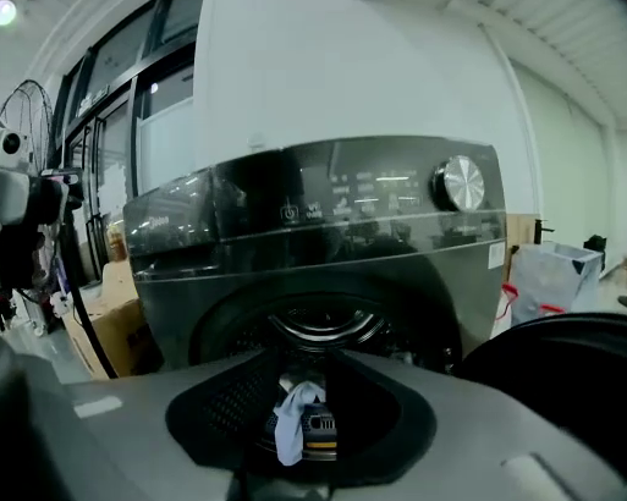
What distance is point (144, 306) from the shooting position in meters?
0.237

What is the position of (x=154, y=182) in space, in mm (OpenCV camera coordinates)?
(-1366, -613, 1246)

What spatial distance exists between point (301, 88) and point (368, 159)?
1011 mm

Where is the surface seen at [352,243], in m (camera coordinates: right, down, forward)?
(0.041, -0.007, 0.194)

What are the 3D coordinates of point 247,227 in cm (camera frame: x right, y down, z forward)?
(-7.2, -2.5, 19.5)

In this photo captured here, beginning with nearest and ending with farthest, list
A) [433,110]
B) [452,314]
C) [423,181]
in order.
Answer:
[423,181] < [452,314] < [433,110]

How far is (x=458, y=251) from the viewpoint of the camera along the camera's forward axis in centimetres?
19.5

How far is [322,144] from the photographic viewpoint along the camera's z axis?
7.20 inches

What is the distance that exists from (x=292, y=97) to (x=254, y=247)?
103.5 centimetres

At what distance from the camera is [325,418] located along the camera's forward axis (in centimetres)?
32.1

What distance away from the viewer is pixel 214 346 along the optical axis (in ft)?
0.805

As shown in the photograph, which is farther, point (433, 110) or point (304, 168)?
point (433, 110)

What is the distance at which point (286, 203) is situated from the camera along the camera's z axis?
0.622 feet

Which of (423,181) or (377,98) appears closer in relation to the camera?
(423,181)

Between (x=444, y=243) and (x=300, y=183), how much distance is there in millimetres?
177

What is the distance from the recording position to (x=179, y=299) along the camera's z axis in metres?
0.224

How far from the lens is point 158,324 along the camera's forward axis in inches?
9.49

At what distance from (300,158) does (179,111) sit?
1.823 m

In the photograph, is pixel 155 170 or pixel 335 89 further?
pixel 155 170

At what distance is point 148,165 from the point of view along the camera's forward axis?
121.4 cm

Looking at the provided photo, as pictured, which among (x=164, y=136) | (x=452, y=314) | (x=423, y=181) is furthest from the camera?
(x=164, y=136)

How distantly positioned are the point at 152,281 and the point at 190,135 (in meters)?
1.556

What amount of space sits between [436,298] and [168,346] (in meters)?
0.430
